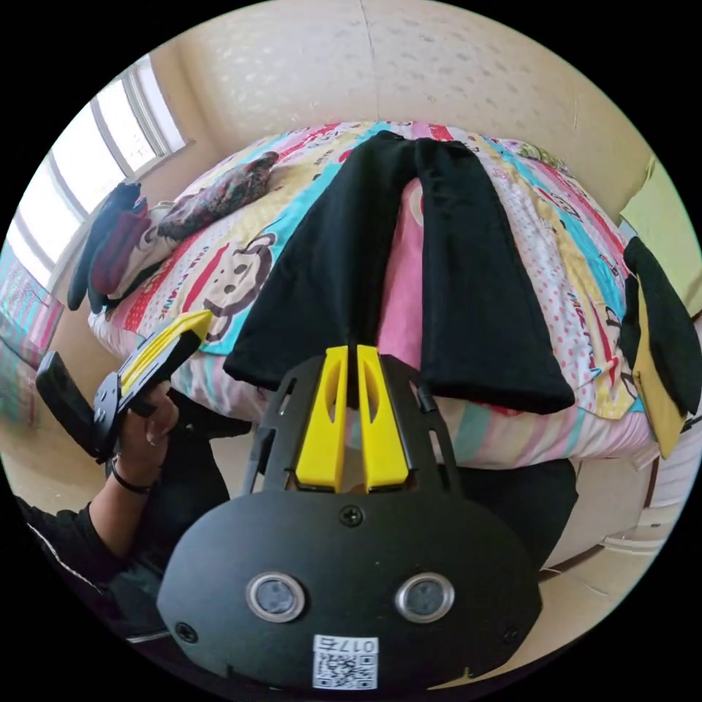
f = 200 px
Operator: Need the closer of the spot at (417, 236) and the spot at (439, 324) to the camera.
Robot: The spot at (439, 324), I think.
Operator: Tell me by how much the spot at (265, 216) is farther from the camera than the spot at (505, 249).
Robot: 12.0 centimetres behind.
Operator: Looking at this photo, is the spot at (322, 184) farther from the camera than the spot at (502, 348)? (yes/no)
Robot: yes
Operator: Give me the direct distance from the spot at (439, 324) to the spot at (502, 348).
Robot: About 6.3 centimetres, straight-line.
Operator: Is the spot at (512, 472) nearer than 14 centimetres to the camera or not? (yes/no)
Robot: no
